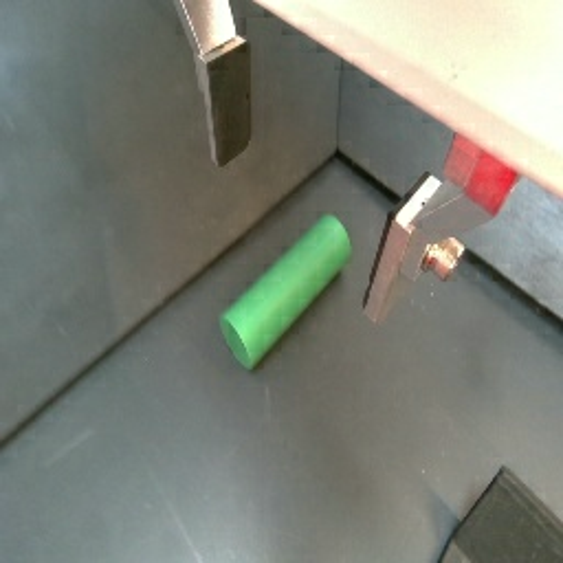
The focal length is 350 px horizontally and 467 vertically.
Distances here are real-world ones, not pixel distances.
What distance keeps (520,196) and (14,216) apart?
1.122ft

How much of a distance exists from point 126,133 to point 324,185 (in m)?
0.17

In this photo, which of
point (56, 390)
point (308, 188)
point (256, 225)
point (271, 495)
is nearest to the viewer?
point (271, 495)

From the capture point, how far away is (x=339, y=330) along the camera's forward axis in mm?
248

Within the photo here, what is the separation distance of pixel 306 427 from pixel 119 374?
128mm

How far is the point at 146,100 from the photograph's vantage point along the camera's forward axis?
238 millimetres

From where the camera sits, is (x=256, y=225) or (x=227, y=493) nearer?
(x=227, y=493)

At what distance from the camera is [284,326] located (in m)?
0.23

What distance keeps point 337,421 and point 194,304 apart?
0.12 m

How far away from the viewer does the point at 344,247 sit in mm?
251

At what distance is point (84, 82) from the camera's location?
8.61 inches

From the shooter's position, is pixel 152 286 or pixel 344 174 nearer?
pixel 152 286

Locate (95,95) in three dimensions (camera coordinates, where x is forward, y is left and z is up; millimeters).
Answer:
(222, 117, 92)

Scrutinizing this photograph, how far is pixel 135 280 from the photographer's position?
0.24 metres

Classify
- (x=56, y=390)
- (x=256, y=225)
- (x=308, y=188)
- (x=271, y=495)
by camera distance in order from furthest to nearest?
(x=308, y=188), (x=256, y=225), (x=56, y=390), (x=271, y=495)

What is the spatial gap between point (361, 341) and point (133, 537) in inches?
6.59

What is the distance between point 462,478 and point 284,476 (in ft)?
0.34

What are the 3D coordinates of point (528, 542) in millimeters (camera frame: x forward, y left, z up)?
(162, -120, -92)

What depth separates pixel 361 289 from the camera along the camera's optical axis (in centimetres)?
26.5

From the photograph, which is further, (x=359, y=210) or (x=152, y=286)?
(x=359, y=210)

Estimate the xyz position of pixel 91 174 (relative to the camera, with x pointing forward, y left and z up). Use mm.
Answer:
(223, 120, 53)

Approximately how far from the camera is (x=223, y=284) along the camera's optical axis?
0.27 metres

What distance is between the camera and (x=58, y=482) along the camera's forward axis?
200 mm
